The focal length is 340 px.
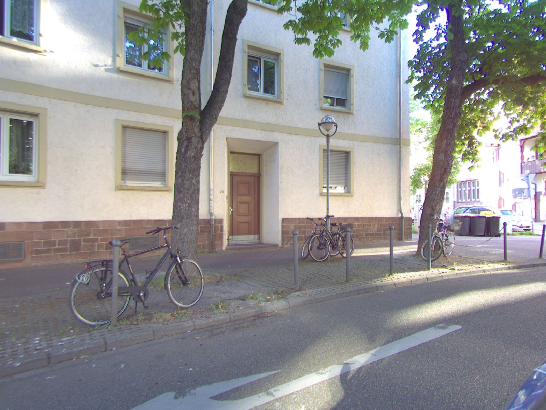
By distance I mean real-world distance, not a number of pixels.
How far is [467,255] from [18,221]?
37.8 ft

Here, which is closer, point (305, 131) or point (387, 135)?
point (305, 131)

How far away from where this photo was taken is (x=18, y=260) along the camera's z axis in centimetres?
753

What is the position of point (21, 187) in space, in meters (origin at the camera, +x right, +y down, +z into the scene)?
(-5.66, -0.38, 7.64)

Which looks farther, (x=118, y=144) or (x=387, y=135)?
(x=387, y=135)

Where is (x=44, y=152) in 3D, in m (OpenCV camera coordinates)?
(-5.32, -1.17, 7.88)

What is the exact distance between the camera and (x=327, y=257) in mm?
8894

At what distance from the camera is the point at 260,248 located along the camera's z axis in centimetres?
1068

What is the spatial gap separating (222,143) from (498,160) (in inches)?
1610

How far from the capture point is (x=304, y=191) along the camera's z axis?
39.0ft

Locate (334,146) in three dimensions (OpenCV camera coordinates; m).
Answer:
(2.25, -2.09, 12.41)

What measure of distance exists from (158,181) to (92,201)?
176 centimetres

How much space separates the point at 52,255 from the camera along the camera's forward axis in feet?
26.0

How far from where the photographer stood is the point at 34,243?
771 cm

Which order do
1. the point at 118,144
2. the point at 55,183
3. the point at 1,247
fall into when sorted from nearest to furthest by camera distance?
the point at 1,247 → the point at 55,183 → the point at 118,144

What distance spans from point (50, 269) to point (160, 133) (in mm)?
4306

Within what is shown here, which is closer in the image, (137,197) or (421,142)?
(137,197)

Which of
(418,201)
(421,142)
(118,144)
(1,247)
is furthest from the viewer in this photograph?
(418,201)

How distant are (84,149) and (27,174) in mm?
1312

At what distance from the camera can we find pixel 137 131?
30.4 feet

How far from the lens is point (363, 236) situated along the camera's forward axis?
1283 cm

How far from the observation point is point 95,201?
27.9 ft

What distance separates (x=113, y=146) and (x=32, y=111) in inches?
71.7
